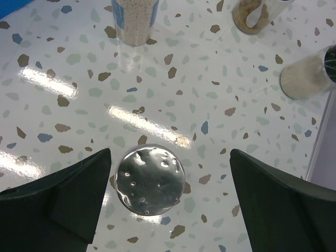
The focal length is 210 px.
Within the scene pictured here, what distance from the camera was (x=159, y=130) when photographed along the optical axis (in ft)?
1.052

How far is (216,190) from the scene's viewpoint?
0.332m

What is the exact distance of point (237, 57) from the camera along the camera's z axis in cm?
35.8

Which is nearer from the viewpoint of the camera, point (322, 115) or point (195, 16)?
point (195, 16)

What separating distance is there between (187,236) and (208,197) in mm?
68

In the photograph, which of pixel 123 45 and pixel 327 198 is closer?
pixel 327 198

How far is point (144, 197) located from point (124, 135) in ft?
0.529

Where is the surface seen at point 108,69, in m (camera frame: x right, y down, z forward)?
(-0.097, -0.090, 0.312)

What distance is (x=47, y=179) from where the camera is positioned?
9.0 centimetres

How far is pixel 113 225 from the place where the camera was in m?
0.296

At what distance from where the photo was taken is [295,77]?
0.339 m

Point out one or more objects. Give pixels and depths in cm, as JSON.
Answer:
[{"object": "silver-capped jar", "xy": [150, 179], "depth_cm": 16.4}]

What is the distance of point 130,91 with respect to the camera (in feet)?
1.037

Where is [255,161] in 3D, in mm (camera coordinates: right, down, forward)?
(45, 18, 112)

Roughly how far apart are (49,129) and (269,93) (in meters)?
0.361

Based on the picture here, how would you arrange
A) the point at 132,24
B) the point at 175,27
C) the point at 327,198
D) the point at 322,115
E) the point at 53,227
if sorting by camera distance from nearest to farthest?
1. the point at 327,198
2. the point at 53,227
3. the point at 132,24
4. the point at 175,27
5. the point at 322,115

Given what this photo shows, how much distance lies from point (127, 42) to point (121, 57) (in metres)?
0.025

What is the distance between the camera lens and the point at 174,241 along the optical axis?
0.312 m
